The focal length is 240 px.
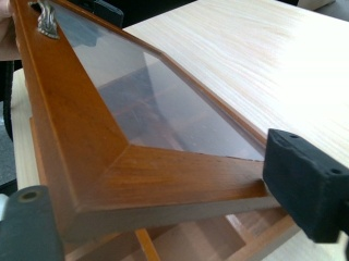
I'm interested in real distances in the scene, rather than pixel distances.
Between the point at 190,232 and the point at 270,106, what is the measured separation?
0.665ft

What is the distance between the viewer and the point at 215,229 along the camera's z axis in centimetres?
21.6

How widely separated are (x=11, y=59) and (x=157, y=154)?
363 millimetres

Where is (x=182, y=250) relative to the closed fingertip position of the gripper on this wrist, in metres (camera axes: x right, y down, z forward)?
(0.001, 0.099, 0.095)

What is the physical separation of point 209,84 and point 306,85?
137 millimetres

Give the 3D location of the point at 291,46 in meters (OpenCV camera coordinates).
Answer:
(0.204, -0.147, 0.415)

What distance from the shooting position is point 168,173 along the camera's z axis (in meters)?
0.072

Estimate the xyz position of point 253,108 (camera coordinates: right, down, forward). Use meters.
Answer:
(0.108, -0.030, 0.325)

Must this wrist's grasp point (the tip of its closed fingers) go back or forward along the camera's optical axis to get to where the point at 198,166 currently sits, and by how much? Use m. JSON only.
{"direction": "back", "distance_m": 0.029}

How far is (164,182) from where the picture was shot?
0.223 ft

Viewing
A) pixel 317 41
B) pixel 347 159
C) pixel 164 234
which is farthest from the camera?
pixel 317 41

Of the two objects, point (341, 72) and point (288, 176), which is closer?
point (288, 176)

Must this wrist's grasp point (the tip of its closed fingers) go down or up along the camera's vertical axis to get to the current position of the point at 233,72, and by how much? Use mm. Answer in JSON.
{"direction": "up", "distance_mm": 101}

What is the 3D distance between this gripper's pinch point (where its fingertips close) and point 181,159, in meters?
0.031

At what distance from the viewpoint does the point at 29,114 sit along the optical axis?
38.8cm

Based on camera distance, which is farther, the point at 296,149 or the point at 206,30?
the point at 206,30

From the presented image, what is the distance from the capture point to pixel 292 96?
13.04 inches

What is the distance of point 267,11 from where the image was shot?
1.698 ft

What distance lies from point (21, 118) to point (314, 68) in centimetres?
47.3

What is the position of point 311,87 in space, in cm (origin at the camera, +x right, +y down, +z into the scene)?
(19.3, -6.1, 33.7)

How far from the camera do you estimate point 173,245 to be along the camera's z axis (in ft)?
0.692

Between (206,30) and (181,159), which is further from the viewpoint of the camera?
(206,30)

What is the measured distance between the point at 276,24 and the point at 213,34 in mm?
126

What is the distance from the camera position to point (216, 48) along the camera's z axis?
0.444 m

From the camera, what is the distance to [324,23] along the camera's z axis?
1.481ft

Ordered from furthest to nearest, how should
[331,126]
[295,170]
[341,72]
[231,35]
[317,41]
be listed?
[231,35]
[317,41]
[341,72]
[331,126]
[295,170]

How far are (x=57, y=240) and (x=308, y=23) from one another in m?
0.549
